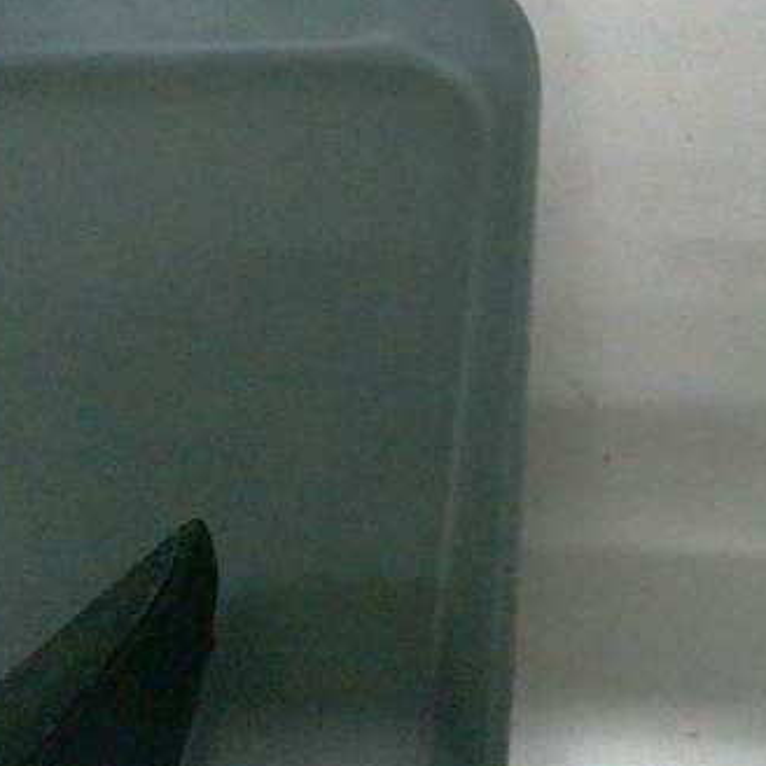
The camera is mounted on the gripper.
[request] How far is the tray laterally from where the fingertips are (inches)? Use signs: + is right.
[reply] -2.7
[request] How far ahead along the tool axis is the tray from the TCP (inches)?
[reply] 2.2
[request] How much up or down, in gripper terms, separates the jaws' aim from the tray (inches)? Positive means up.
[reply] 0.4
